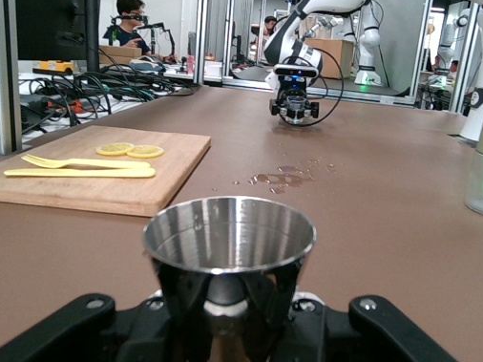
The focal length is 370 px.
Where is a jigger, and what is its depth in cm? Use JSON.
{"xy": [229, 254], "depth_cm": 13.6}
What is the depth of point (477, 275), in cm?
36.3
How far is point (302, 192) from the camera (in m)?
0.54
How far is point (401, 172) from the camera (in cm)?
68.4
